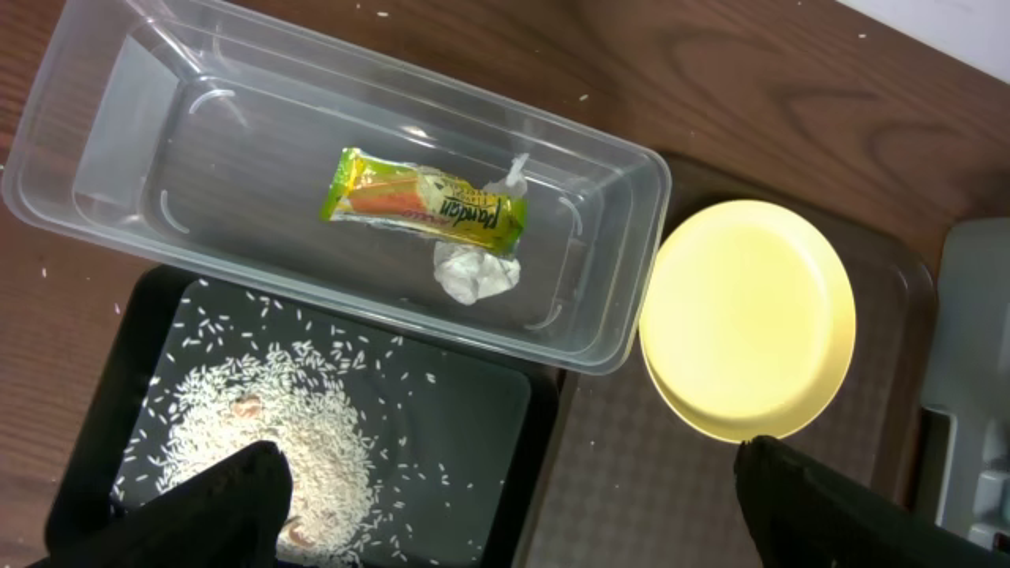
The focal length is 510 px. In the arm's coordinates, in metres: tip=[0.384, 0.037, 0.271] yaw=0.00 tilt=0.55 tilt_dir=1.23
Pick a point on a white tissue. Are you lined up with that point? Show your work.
White tissue: pixel (475, 275)
Spot straight below the gripper: (428, 355)
Error right in the picture ≈ 0.029 m
Error up in the picture ≈ 0.056 m
Picture right, in the arm's axes = (cos(yaw), sin(yaw)) = (cos(0.00), sin(0.00)) = (1.000, 0.000)
Picture up, in the arm's axes = (-sin(yaw), cos(yaw)) = (0.000, 1.000)
Move = error right · picture right + error up · picture up = 0.029 · (1.000, 0.000) + 0.056 · (0.000, 1.000) = (0.029, 0.056) m
Goal = tip + move = (0.384, 0.037) + (0.029, 0.056) = (0.413, 0.093) m
Length of the move = √(0.029² + 0.056²) = 0.063 m
Lined up (within 0.02 m)? 0.063 ≥ 0.02, so no
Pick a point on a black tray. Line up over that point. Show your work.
Black tray: pixel (496, 392)
Spot straight below the gripper: (428, 355)
Error right in the picture ≈ 0.049 m
Error up in the picture ≈ -0.026 m
Picture right, in the arm's axes = (cos(yaw), sin(yaw)) = (cos(0.00), sin(0.00)) = (1.000, 0.000)
Picture up, in the arm's axes = (-sin(yaw), cos(yaw)) = (0.000, 1.000)
Move = error right · picture right + error up · picture up = 0.049 · (1.000, 0.000) + (-0.026) · (0.000, 1.000) = (0.049, -0.026) m
Goal = tip + move = (0.384, 0.037) + (0.049, -0.026) = (0.433, 0.011) m
Length of the move = √(0.049² + (-0.026)²) = 0.055 m
Lined up before moving (within 0.02 m)? 0.055 ≥ 0.02, so no
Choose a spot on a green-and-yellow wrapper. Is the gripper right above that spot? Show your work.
Green-and-yellow wrapper: pixel (387, 194)
Spot straight below the gripper: (428, 355)
Error right in the picture ≈ -0.030 m
Error up in the picture ≈ 0.108 m
Picture right, in the arm's axes = (cos(yaw), sin(yaw)) = (cos(0.00), sin(0.00)) = (1.000, 0.000)
Picture up, in the arm's axes = (-sin(yaw), cos(yaw)) = (0.000, 1.000)
Move = error right · picture right + error up · picture up = -0.030 · (1.000, 0.000) + 0.108 · (0.000, 1.000) = (-0.030, 0.108) m
Goal = tip + move = (0.384, 0.037) + (-0.030, 0.108) = (0.354, 0.145) m
Length of the move = √((-0.030)² + 0.108²) = 0.112 m
Lined up (within 0.02 m)? 0.112 ≥ 0.02, so no
